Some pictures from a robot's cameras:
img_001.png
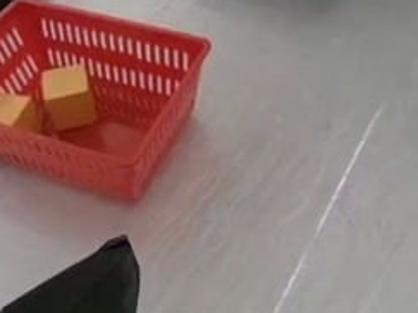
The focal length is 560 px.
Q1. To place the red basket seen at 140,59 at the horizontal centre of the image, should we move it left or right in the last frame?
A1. right

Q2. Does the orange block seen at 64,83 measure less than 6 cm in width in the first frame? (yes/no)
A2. yes

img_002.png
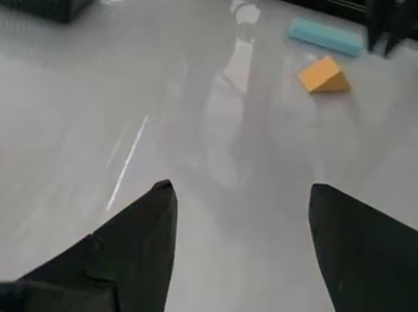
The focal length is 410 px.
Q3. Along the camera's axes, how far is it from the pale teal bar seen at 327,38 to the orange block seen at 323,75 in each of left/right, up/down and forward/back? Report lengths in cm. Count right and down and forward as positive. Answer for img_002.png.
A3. [-2.3, 5.6, -6.4]

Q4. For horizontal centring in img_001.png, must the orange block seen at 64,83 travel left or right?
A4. right

